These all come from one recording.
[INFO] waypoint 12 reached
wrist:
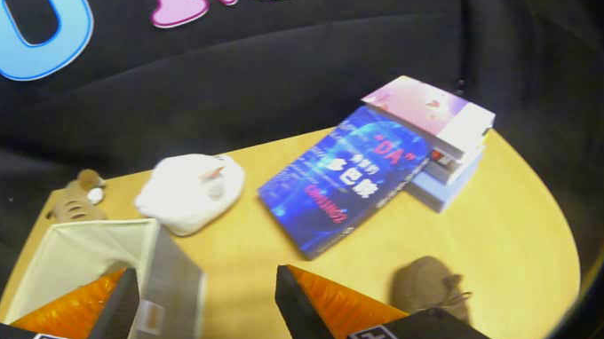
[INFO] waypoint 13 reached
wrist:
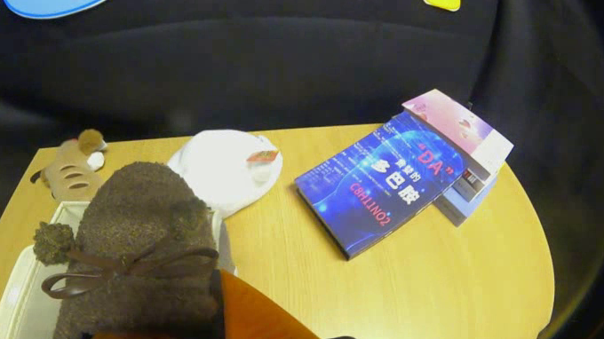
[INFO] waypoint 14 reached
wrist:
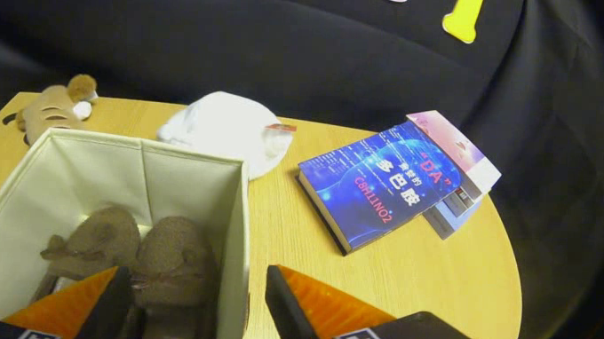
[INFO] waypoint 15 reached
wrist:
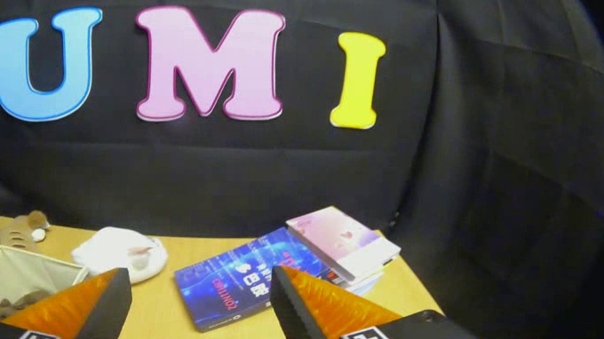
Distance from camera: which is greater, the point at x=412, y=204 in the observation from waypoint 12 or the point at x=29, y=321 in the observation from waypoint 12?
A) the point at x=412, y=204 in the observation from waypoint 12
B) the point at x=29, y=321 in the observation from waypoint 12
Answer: A
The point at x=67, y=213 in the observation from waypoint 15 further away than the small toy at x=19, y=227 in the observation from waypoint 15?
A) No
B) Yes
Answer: B
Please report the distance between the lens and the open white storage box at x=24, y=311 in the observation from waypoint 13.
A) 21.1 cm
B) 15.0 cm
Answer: B
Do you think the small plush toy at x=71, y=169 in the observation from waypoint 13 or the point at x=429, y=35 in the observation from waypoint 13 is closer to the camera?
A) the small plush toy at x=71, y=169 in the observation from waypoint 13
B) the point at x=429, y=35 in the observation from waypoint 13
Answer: A
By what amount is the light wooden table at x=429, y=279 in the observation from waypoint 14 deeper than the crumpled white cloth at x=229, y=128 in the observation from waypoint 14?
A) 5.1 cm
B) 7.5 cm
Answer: B
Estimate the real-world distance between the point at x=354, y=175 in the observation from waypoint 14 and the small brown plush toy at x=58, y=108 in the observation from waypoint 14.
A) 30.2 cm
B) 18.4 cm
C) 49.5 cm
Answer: C
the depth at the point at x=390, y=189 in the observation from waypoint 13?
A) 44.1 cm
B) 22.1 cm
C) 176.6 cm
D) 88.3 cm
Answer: A
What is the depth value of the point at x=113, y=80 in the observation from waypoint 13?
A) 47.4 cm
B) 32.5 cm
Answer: A
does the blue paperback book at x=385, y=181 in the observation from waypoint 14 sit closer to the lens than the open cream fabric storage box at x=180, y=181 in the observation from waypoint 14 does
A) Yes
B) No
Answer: B
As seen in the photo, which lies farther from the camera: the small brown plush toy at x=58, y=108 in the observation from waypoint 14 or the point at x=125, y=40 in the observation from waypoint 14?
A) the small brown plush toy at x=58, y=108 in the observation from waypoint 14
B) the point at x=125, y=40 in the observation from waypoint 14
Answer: B
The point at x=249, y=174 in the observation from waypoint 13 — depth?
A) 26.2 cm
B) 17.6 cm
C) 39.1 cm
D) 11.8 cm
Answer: C
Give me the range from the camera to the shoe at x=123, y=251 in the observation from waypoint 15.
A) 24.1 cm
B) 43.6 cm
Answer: B
